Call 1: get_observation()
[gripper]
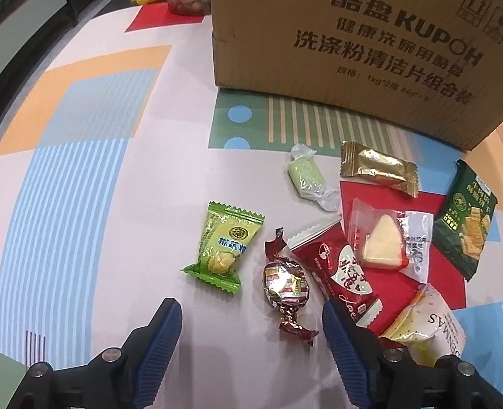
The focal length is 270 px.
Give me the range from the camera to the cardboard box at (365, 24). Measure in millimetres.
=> 119
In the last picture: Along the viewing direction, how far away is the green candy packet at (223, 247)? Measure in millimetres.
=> 131
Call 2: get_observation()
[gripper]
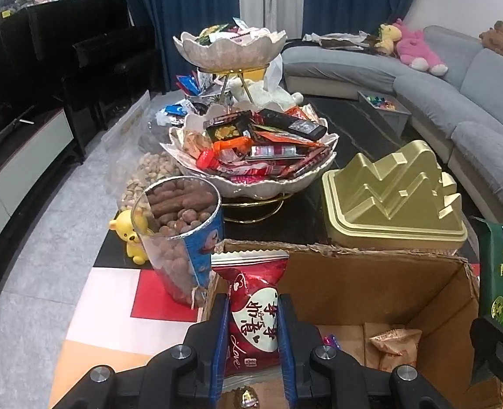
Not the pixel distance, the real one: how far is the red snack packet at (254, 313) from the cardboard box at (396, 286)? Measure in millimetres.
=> 189
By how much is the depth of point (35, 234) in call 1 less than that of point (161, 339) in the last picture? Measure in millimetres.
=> 147
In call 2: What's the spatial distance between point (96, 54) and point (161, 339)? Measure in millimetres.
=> 1642
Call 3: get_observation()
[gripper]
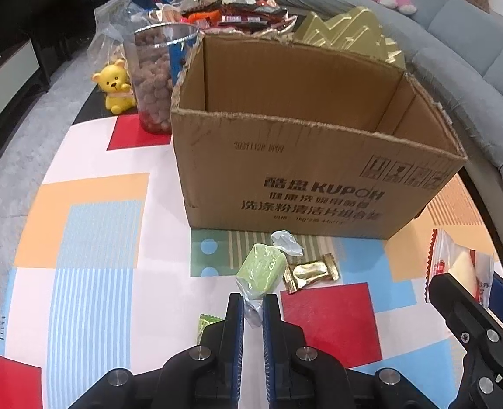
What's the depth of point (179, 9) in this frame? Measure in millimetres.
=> 461
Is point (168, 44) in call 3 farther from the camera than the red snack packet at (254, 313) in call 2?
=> Yes
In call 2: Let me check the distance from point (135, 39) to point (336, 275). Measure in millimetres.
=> 2245
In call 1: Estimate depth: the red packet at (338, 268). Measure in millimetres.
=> 123
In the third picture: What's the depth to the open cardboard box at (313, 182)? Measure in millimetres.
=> 204
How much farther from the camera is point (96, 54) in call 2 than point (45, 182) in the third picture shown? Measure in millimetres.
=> 923
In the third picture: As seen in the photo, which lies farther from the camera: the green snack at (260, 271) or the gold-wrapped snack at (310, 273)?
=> gold-wrapped snack
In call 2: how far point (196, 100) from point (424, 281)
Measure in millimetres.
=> 709
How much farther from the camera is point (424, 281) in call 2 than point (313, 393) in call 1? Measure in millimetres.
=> 102
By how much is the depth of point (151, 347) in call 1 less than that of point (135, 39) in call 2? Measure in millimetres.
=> 1613
